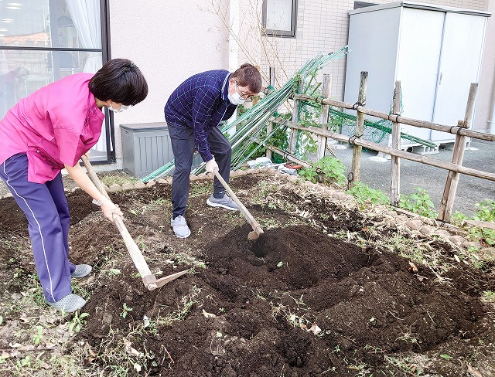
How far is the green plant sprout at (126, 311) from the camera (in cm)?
252.1
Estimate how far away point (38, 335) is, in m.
2.29
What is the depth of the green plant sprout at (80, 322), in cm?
244.2
